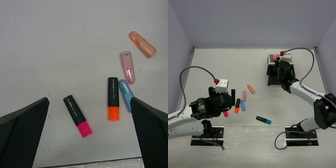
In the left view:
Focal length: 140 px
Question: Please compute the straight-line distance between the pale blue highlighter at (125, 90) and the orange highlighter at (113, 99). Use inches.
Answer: Approximately 1.5 inches

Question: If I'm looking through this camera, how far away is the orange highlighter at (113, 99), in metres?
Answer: Approximately 0.322 metres

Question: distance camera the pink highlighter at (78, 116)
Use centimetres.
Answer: Approximately 32.3 centimetres

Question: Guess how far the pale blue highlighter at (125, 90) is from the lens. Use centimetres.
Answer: Approximately 32.6 centimetres

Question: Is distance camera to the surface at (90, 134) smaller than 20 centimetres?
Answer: No

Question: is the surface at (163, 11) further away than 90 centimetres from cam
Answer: No

